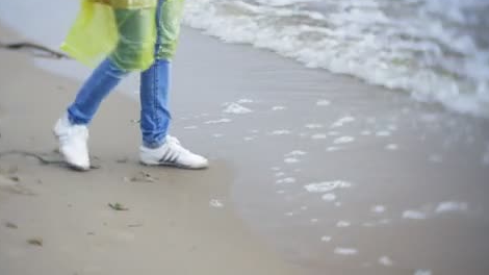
1. Need the sneaker sole seen at column 172, row 166's length. [meters]
0.26 meters.
2. Determine the physical width of the white sneaker seen at column 172, row 155. [meters]
0.11 meters.
3. How long is the white sneaker seen at column 172, row 155 (meters)?
0.26 meters.
